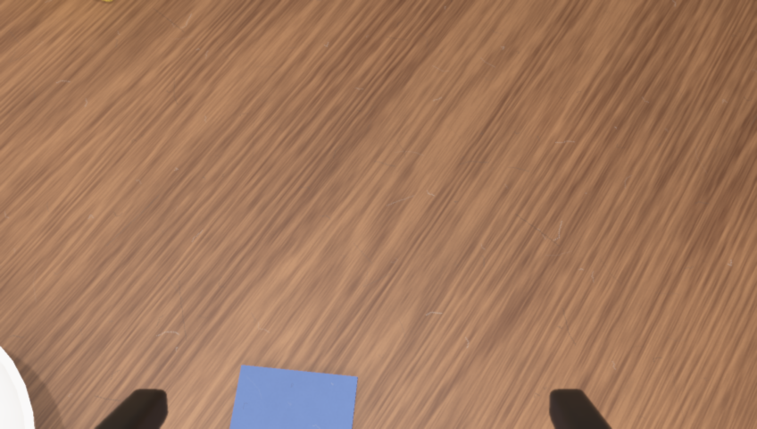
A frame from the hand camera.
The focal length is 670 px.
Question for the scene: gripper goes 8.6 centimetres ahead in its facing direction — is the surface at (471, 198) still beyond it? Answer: yes
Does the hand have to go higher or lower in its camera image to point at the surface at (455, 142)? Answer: Shift up, then it points at the surface at (455, 142).
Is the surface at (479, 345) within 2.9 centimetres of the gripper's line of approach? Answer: no
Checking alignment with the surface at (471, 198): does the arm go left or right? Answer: Right for the surface at (471, 198).
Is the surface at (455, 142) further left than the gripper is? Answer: no
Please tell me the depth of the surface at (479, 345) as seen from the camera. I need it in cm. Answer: Estimated at 27.0 centimetres.
